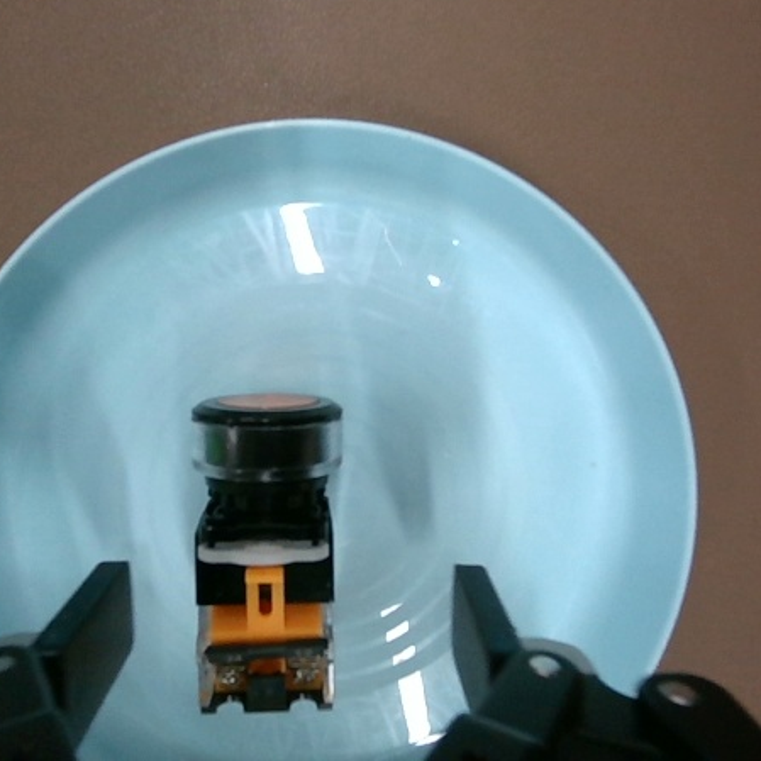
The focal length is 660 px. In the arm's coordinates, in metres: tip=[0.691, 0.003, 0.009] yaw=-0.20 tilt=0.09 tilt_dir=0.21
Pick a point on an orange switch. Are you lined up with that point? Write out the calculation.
Orange switch: at (265, 522)
Going straight down, the gripper lands at: (291, 609)
Error right in the image ≈ -0.005 m
Error up in the image ≈ 0.030 m
Image right, in the arm's axes = (cos(yaw), sin(yaw)) = (cos(-0.20), sin(-0.20)) = (0.980, -0.199)
Image up, in the arm's axes = (-sin(yaw), cos(yaw)) = (0.199, 0.980)
Move = error right × image right + error up × image up = -0.005 × (0.980, -0.199) + 0.030 × (0.199, 0.980) = (0.001, 0.030) m
Target = tip + move = (0.691, 0.003) + (0.001, 0.030) = (0.692, 0.033) m
Distance to move = √(0.001² + 0.030²) = 0.030 m
Lined up (within 0.02 m)? 0.030 ≥ 0.02, so no
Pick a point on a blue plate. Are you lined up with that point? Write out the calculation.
Blue plate: at (497, 372)
Going straight down, the gripper lands at: (291, 609)
Error right in the image ≈ 0.056 m
Error up in the image ≈ 0.058 m
Image right, in the arm's axes = (cos(yaw), sin(yaw)) = (cos(-0.20), sin(-0.20)) = (0.980, -0.199)
Image up, in the arm's axes = (-sin(yaw), cos(yaw)) = (0.199, 0.980)
Move = error right × image right + error up × image up = 0.056 × (0.980, -0.199) + 0.058 × (0.199, 0.980) = (0.066, 0.046) m
Target = tip + move = (0.691, 0.003) + (0.066, 0.046) = (0.757, 0.049) m
Distance to move = √(0.066² + 0.046²) = 0.080 m
Lined up (within 0.02 m)? 0.080 ≥ 0.02, so no
